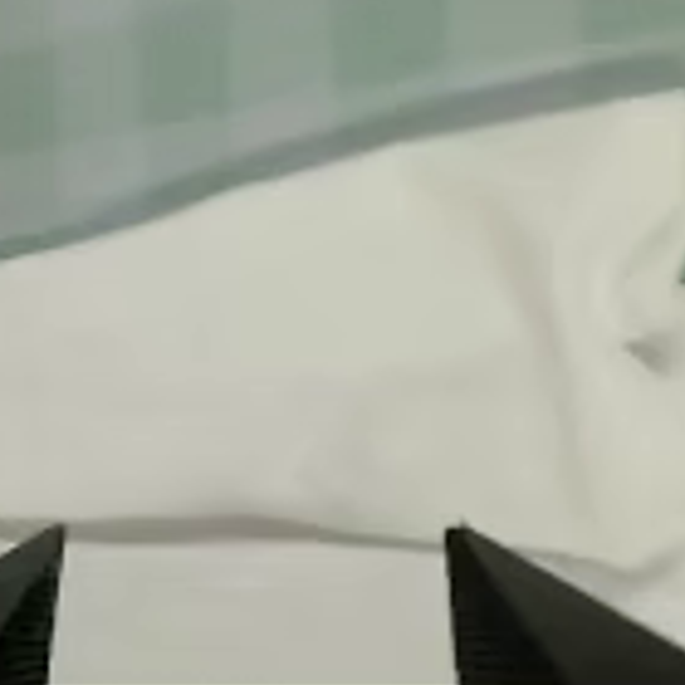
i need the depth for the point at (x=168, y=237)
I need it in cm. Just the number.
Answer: 38.6
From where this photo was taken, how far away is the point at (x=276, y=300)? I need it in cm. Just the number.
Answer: 36.6
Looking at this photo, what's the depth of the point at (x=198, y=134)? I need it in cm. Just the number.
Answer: 39.3
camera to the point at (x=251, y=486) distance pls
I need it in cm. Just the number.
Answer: 37.4
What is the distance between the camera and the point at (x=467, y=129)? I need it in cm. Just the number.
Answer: 34.7
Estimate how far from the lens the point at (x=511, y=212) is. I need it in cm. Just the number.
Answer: 33.4
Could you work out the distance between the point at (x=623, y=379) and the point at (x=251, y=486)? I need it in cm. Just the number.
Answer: 12.6
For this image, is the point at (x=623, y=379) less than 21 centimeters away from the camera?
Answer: No.
